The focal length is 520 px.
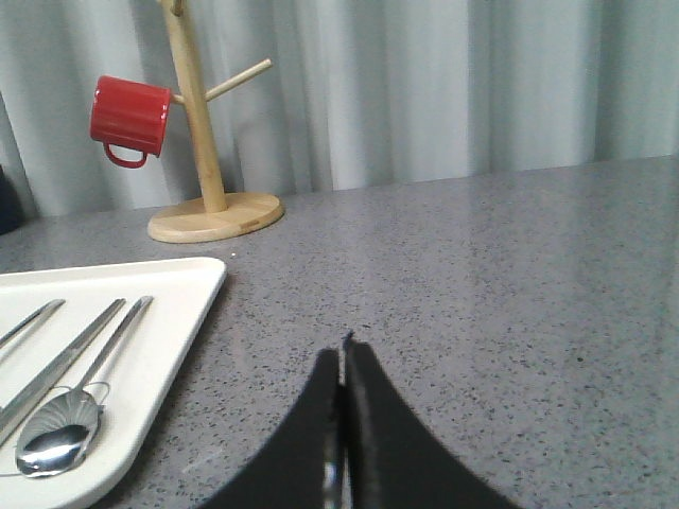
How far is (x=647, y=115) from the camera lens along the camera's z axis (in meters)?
0.64

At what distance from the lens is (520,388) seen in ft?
0.88

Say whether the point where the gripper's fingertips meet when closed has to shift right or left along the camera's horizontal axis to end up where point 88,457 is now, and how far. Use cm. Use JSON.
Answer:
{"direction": "left", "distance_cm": 12.1}

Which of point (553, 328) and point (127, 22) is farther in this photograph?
point (127, 22)

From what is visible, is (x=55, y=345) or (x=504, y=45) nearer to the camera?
(x=55, y=345)

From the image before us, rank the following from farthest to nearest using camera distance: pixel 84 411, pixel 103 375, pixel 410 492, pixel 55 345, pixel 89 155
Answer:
1. pixel 89 155
2. pixel 55 345
3. pixel 103 375
4. pixel 84 411
5. pixel 410 492

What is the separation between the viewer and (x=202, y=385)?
0.980 feet

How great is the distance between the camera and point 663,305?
0.33 m

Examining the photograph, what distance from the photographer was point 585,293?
355 mm

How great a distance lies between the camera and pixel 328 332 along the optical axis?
339 mm

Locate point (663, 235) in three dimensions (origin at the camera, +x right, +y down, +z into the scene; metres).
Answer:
(0.267, -0.005, 0.431)

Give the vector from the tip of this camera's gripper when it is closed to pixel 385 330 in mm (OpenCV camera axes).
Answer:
(29, 24, 218)

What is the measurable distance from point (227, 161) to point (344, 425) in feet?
2.00

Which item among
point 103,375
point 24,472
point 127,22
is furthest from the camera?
point 127,22

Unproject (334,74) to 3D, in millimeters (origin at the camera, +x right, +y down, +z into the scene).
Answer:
(-2, -197, 617)

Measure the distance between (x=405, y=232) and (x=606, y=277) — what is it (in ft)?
0.59

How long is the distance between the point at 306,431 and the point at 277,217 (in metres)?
0.50

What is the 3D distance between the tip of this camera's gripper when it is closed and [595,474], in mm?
154

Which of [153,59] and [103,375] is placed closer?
[103,375]

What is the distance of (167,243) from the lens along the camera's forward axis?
53.7cm

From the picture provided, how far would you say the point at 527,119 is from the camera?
64.8cm

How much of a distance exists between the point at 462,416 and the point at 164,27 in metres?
0.56

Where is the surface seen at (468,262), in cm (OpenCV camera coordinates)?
(10.6, 1.6, 42.0)

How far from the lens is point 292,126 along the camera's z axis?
652 millimetres

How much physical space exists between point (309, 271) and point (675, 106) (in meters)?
0.51

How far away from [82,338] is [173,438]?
0.14 meters

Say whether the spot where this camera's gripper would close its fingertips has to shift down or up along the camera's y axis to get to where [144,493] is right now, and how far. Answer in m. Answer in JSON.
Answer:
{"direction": "down", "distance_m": 0.077}
